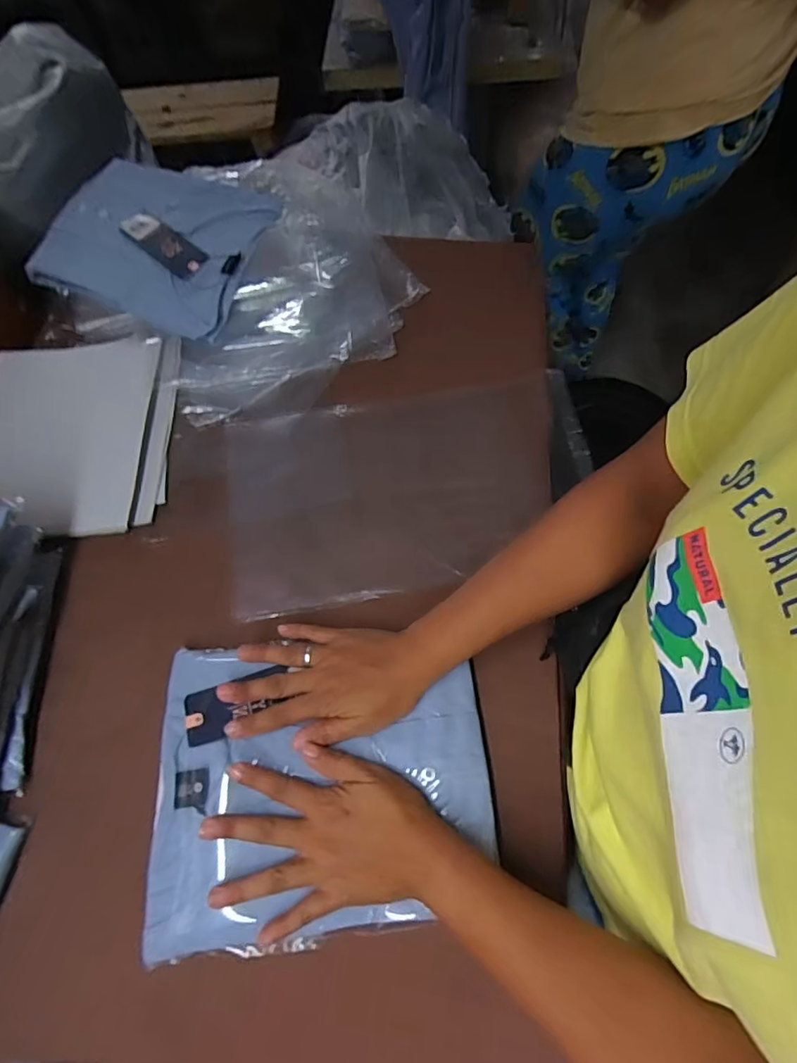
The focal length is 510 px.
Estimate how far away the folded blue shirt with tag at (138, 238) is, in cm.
65.4
